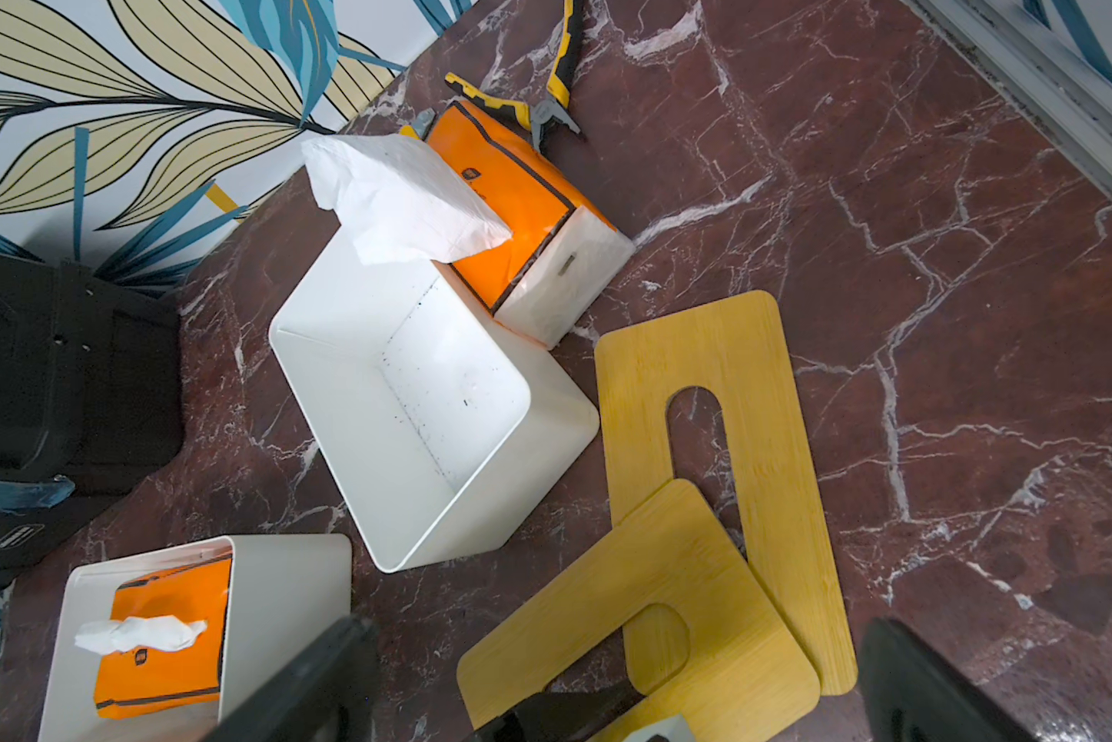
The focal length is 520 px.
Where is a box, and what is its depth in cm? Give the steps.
Location: (451, 420)
Opposite edges: (284, 304), (527, 515)
Span in pixels = √((527 − 284)² + (515 − 304)²) = 322 px
Physical span ≈ 22.8 cm
Depth = focal length × physical span / span in pixels = 520 × 22.8 / 322 = 36.8 cm
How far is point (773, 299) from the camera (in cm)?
32.1
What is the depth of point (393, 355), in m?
0.45
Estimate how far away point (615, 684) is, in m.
0.29
